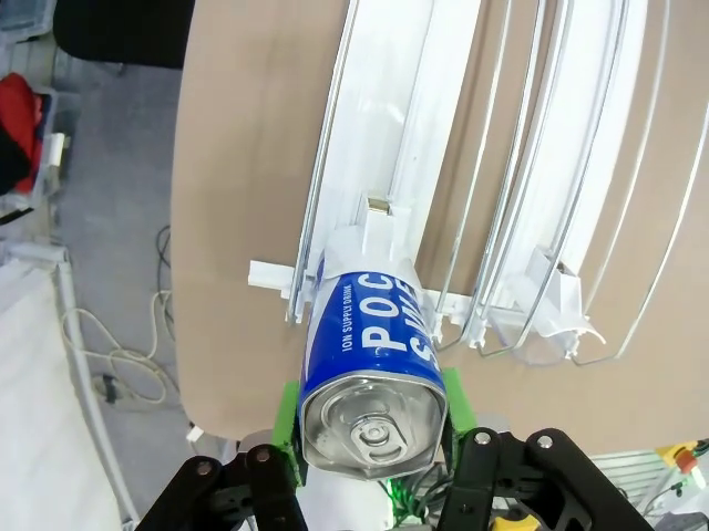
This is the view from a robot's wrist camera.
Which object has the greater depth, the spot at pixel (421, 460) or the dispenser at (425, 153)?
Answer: That would be the dispenser at (425, 153).
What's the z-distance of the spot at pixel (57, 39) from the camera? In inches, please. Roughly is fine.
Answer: I'd estimate 22 in.
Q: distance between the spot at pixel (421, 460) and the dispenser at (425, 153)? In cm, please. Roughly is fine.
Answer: I'd say 16 cm.
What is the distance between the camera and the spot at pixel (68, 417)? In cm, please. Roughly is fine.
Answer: Somewhere near 135 cm.
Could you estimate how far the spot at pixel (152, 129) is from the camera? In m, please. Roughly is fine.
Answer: It's roughly 1.05 m from the lens.
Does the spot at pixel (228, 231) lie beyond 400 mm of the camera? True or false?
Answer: False
